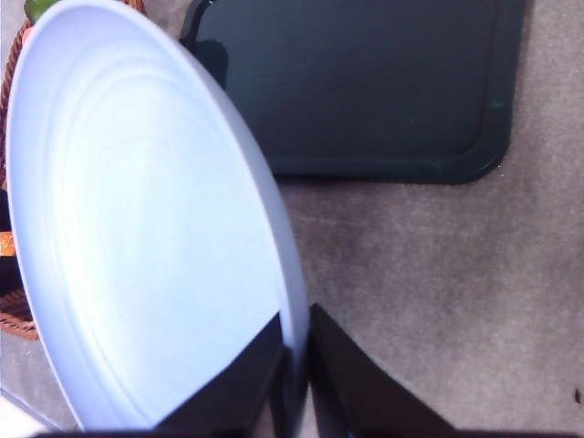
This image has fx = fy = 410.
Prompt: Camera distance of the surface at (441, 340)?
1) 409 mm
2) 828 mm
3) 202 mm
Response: 3) 202 mm

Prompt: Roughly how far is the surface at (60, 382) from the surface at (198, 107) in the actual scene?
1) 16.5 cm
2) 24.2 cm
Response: 1) 16.5 cm

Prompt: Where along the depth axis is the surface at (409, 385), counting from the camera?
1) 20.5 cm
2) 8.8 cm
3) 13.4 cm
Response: 1) 20.5 cm

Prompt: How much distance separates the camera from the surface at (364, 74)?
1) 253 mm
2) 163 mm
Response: 1) 253 mm

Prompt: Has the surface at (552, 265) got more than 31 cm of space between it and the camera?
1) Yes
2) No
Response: 2) No

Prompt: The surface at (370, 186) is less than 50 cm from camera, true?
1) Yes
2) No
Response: 1) Yes

